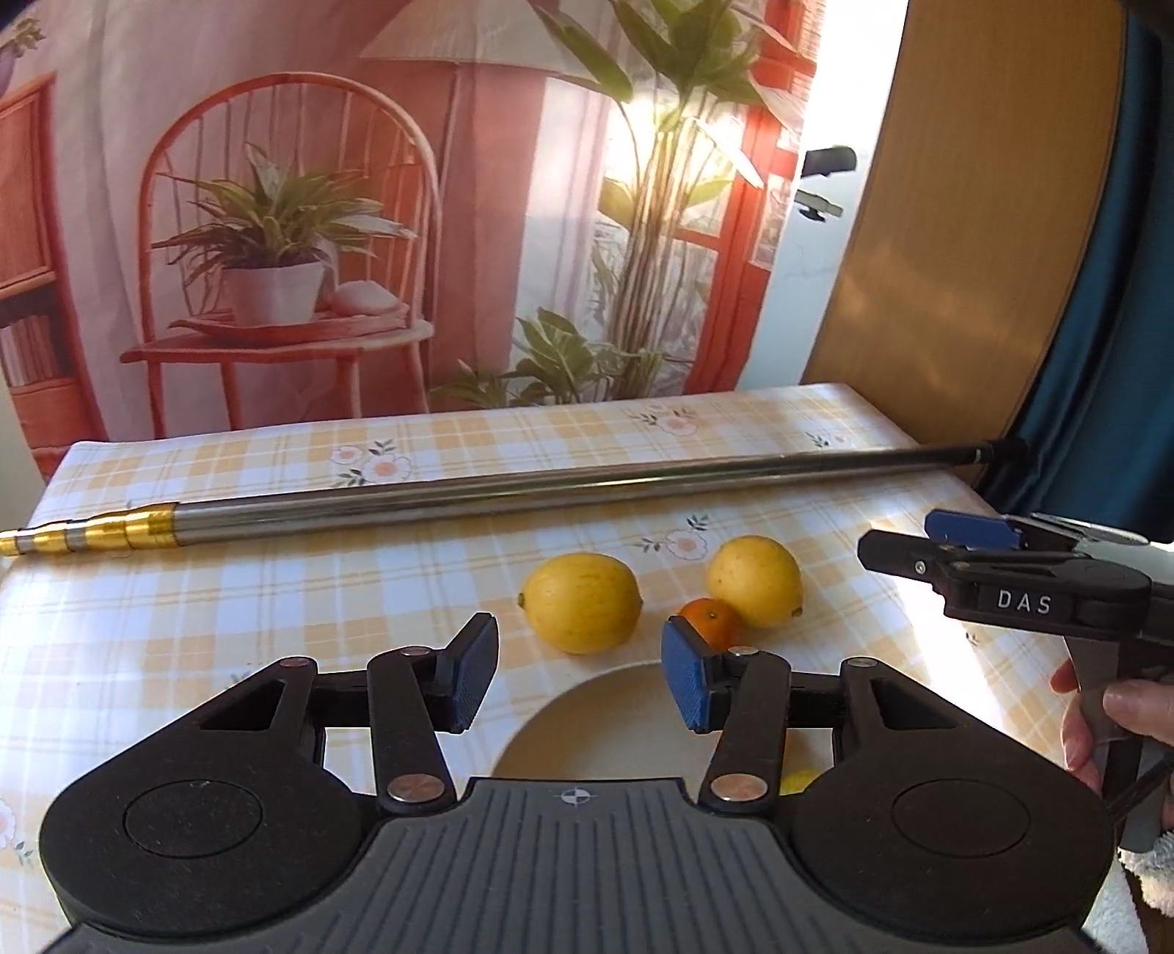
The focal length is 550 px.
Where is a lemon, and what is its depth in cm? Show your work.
Pixel: (580, 601)
Edge pixels: (527, 618), (638, 588)
Apparent span = √((638 - 527)² + (618 - 588)²) = 115 px
Actual span ≈ 6.0 cm
Depth = focal length · actual span / apparent span = 550 · 6.0 / 115 = 28.7 cm
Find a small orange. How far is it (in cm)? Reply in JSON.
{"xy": [715, 621], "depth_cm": 29.3}
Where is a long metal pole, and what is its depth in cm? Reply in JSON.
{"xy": [275, 514], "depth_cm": 31.4}
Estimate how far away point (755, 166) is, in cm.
64.5
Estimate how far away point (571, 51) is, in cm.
49.7
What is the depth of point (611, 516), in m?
0.394
